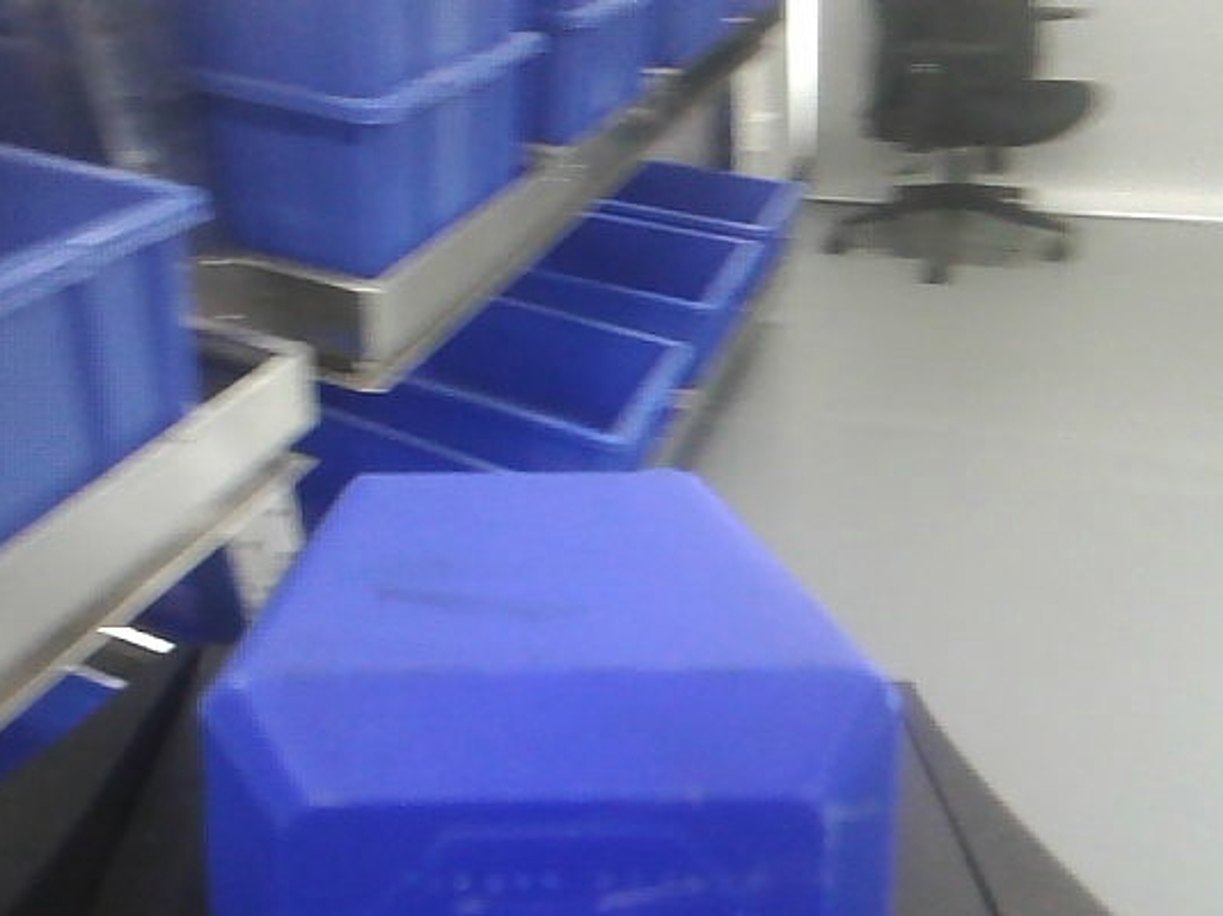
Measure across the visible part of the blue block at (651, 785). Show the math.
Physical size ≈ 4.5 cm
Edges: (209, 785), (894, 785)
Apparent size = 894 - 209 = 685 px
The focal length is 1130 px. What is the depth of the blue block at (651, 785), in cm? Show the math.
Distance from the camera = focal length × physical size / apparent size = 1130 × 4.5 / 685 = 7.4 cm
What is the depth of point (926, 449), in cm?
217.1
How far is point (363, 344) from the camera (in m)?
0.995
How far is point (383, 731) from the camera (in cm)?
7.4
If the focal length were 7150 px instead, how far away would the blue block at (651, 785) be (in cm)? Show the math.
Distance from the camera = focal length × physical size / apparent size = 7150 × 4.5 / 685 = 47.0 cm
